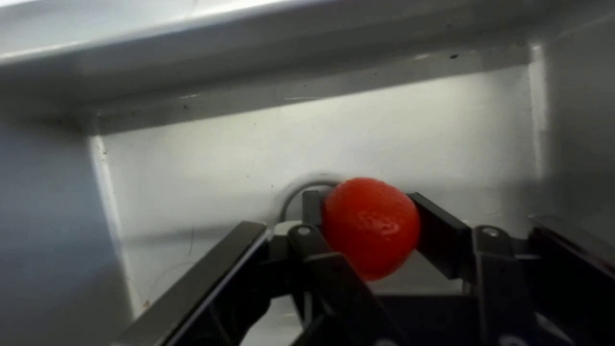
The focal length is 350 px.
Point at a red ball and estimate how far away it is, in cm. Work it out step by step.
Position in the image: (370, 214)
Endpoints: (334, 188), (406, 258)
Apparent size = sqrt((406 - 334)^2 + (258 - 188)^2) = 100 px
True size ≈ 4.0 cm
Distance = focal length * true size / apparent size = 350 * 4.0 / 100 = 14.0 cm
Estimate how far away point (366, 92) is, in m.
0.161
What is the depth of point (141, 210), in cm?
17.7
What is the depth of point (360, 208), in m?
0.137
